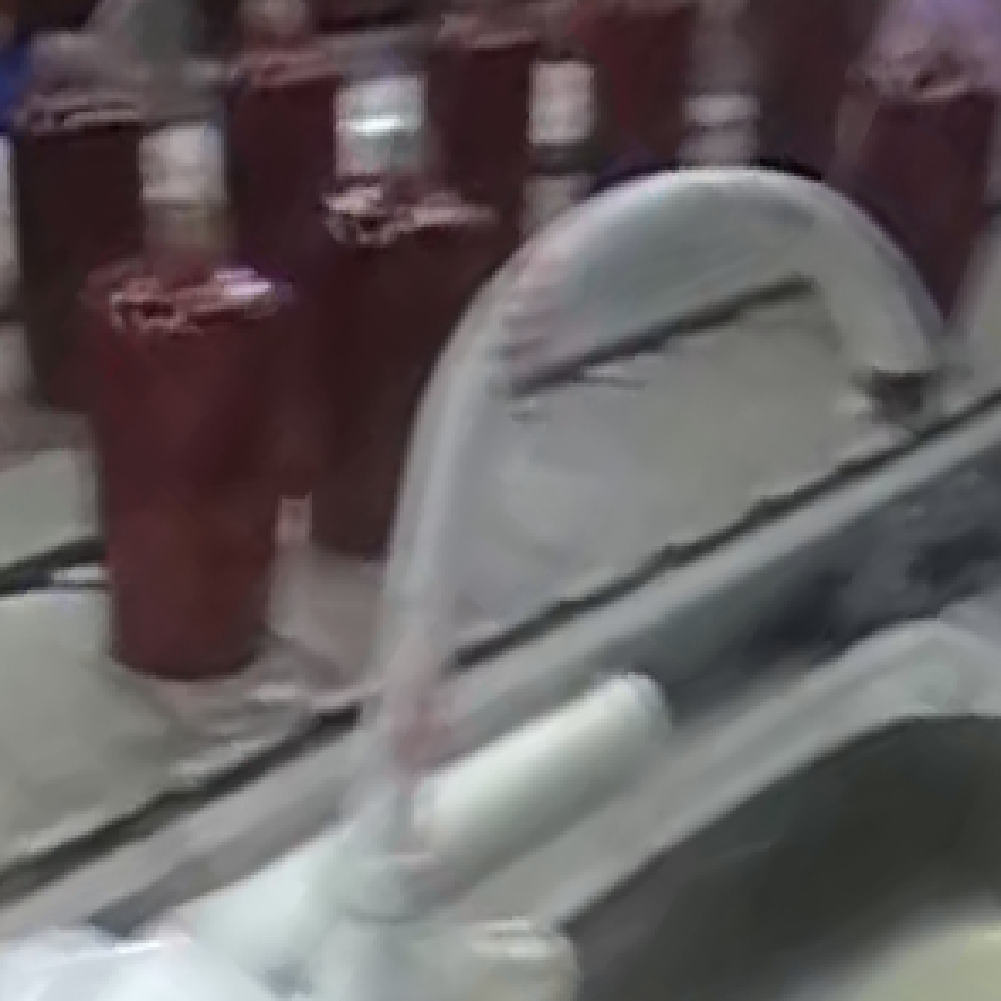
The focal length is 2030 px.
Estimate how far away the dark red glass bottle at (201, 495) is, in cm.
82.7
